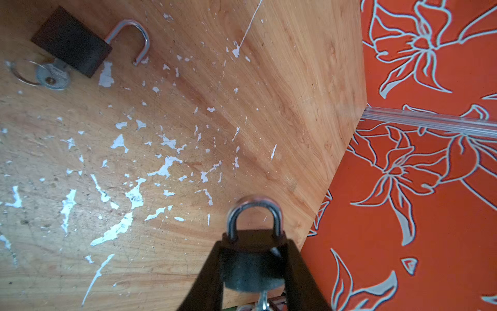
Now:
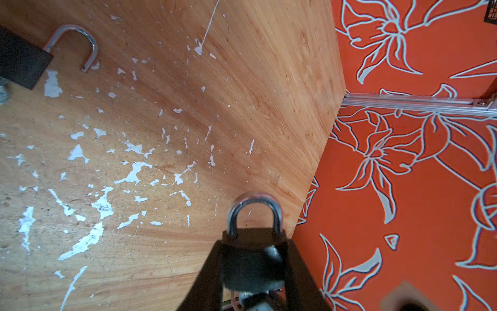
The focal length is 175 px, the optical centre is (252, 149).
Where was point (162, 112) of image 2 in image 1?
[197, 110]
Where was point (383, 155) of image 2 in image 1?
[403, 173]
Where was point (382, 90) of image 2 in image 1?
[405, 106]
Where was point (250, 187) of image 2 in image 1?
[268, 193]
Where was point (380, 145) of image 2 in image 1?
[401, 163]
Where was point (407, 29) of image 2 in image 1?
[439, 45]
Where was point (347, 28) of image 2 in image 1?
[374, 41]
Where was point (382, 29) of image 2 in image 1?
[412, 44]
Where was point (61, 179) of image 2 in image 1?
[102, 166]
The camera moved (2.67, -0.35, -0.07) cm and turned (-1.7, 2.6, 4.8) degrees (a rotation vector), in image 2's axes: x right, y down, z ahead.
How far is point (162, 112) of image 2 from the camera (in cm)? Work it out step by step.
Match in image 1: (197, 110)
Lens distortion: small
Corrected for the turn = (197, 110) rotated by (1.7, -2.6, -4.8) degrees = (184, 109)
Disparity in x = 184 - 162 = 22 px
Pixels from centre = 184 - 252 = -68 px
Depth = (focal length * move right - pixels from centre * move ahead) / disparity = (175 * 2.67 - (-68) * (-0.07)) / 22 = (467.25 - 4.76) / 22 = 462.49 / 22 = 21.0 cm
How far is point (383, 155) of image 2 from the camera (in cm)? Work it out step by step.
Match in image 1: (403, 173)
Lens distortion: small
Corrected for the turn = (403, 173) rotated by (1.7, -2.6, -4.8) degrees = (391, 155)
Disparity in x = 391 - 383 = 8 px, too small to triangulate
Depth by eye: about 61.1 cm
